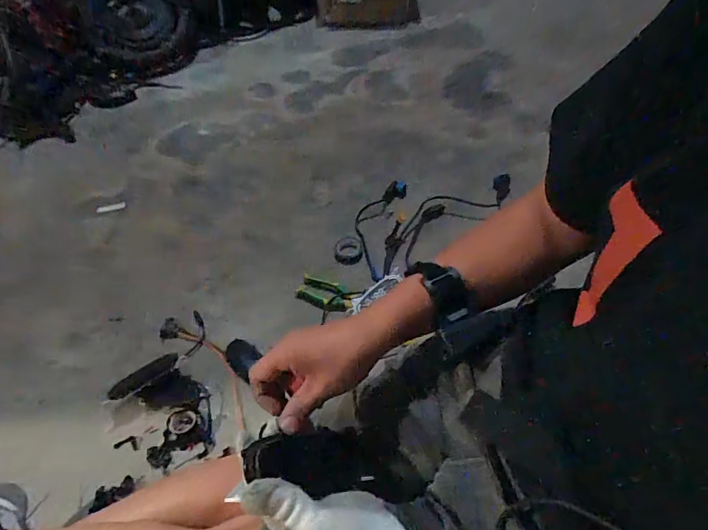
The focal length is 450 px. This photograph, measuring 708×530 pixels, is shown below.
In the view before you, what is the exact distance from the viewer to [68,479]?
2.535ft

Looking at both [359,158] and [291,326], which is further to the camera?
[359,158]

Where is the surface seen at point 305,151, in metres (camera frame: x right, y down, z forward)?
(-0.137, -0.322, 1.290)

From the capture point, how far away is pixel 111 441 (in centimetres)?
79.9

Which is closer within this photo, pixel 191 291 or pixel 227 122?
pixel 191 291

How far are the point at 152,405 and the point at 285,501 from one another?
0.567 metres

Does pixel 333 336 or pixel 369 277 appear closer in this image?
pixel 333 336

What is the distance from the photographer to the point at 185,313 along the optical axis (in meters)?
0.961

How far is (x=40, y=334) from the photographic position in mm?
926

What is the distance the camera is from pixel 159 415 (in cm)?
81.9

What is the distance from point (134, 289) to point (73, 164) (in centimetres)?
42.7

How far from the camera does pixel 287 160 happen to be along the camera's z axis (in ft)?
4.271

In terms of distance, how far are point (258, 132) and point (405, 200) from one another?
1.600ft

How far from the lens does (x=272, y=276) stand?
1.021m

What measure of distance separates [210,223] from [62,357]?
1.408ft

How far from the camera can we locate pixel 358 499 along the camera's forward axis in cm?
39.9

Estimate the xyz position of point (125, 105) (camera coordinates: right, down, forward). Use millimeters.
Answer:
(-604, -424, 1226)

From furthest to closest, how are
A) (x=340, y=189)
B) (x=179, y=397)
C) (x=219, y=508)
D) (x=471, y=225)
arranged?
(x=340, y=189) → (x=471, y=225) → (x=179, y=397) → (x=219, y=508)

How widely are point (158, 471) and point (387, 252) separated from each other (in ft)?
2.002

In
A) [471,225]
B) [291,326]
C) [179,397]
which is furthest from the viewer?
[471,225]

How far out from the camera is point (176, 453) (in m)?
0.780

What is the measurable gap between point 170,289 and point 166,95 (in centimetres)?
63.4

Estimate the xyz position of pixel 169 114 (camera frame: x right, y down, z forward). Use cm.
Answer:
(-51.2, -41.9, 127.9)
